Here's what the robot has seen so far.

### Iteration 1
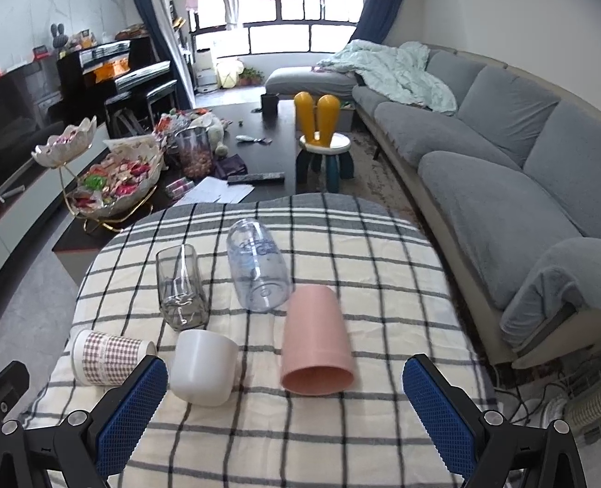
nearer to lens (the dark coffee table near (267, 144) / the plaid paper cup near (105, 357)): plaid paper cup
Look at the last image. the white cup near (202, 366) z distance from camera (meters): 0.242

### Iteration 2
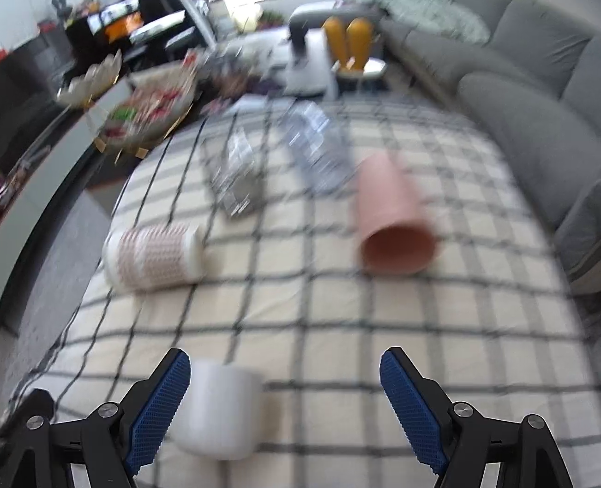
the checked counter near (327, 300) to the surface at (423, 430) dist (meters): 0.184

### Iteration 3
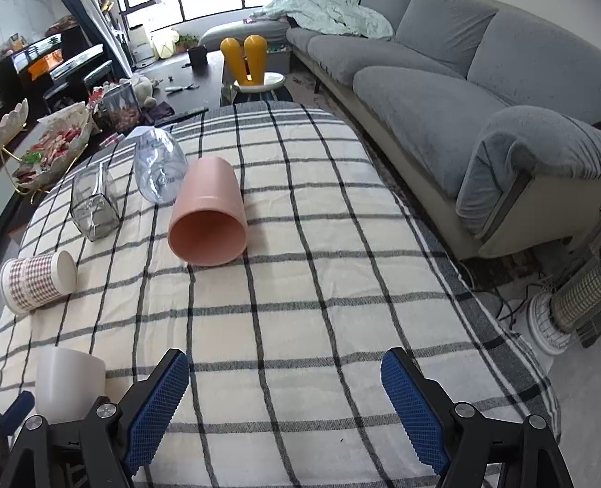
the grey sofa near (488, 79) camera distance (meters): 0.881

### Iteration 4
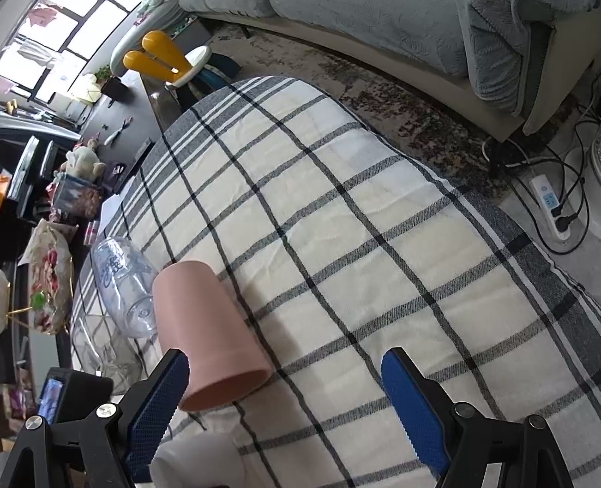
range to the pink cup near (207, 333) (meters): 0.172
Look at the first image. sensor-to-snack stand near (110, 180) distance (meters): 0.637

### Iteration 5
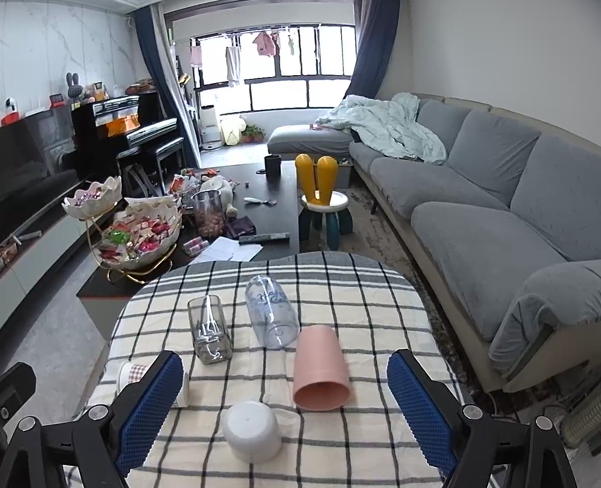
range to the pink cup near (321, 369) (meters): 0.318
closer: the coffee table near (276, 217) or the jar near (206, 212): jar
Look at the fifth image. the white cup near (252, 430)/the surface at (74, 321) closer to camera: white cup near (252, 430)
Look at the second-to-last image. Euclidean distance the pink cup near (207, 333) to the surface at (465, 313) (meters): 0.167
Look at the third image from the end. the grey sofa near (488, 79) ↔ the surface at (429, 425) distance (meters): 1.378
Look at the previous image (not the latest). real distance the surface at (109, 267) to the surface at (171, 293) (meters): 0.117
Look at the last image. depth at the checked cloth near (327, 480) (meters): 0.245
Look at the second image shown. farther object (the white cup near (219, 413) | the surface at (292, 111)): surface at (292, 111)
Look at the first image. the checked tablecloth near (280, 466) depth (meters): 0.215
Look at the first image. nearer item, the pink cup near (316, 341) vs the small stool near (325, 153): pink cup
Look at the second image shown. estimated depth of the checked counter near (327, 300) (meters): 0.250
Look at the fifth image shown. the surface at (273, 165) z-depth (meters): 1.489
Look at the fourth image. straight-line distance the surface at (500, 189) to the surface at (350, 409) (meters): 0.645
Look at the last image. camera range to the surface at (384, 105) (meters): 2.401
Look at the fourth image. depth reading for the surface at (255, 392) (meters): 0.207
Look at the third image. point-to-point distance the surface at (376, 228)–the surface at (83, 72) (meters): 2.981
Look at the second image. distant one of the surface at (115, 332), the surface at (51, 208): surface at (51, 208)
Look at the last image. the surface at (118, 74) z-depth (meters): 2.356
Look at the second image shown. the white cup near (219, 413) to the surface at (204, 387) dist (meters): 0.020
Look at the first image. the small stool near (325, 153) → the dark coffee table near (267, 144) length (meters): 0.445
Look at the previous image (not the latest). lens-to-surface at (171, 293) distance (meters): 0.194
